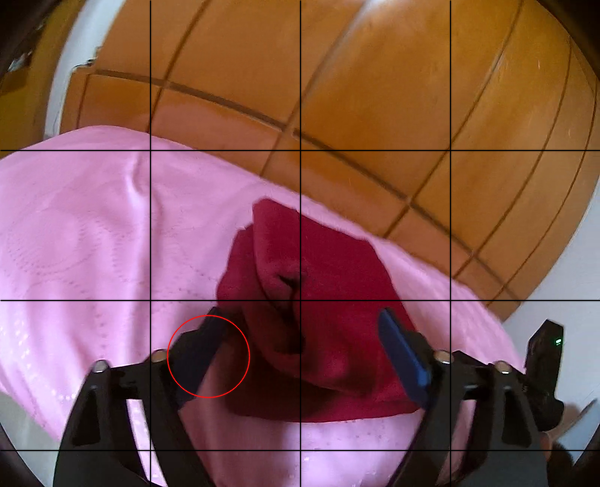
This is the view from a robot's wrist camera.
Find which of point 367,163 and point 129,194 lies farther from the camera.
Point 367,163, by depth.
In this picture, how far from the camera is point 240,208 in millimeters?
The camera is 352 mm from point 240,208.
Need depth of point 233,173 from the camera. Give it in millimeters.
430 mm from the camera.
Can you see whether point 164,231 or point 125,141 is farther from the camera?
Point 125,141 is deeper.
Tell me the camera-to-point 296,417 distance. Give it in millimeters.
Roughly 141 mm.
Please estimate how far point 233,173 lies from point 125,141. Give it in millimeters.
Roughly 247 mm.
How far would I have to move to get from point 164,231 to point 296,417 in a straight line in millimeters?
Close to 240 mm.
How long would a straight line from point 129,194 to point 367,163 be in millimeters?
Roughly 507 mm in a straight line.
